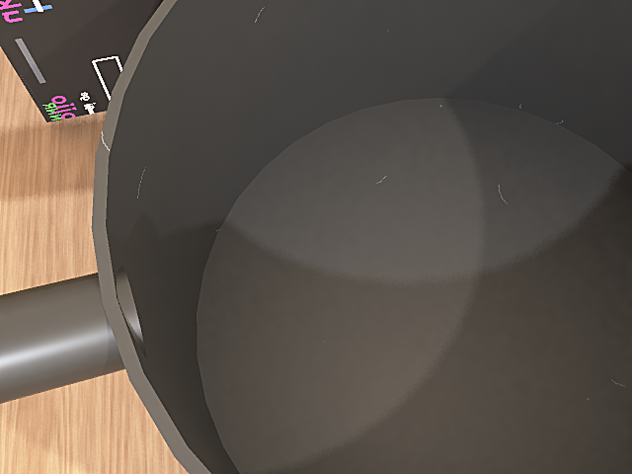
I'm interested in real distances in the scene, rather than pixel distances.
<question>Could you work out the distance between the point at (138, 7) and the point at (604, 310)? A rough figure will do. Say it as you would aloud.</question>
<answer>twenty centimetres</answer>
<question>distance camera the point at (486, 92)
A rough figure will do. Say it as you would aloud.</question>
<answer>thirty centimetres</answer>
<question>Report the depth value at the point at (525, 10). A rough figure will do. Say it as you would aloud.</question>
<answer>twenty-five centimetres</answer>
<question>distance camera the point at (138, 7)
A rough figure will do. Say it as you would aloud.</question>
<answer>twenty-six centimetres</answer>
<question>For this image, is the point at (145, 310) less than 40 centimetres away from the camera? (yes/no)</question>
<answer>yes</answer>
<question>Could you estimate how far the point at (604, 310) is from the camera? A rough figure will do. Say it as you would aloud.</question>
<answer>twenty-six centimetres</answer>
